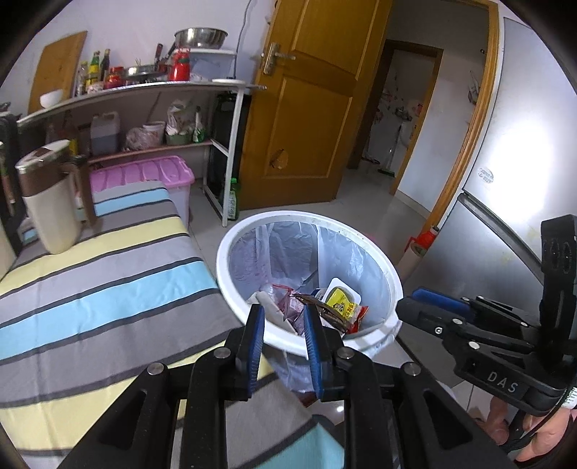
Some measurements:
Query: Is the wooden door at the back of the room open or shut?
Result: Open
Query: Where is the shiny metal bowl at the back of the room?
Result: Up on the shelving unit
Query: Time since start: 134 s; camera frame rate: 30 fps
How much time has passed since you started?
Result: 134 s have passed since the start.
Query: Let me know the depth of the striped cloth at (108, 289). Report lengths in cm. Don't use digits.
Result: Eighteen centimetres.
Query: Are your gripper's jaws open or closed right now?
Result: Your gripper is open, with a gap between its two black fingers.
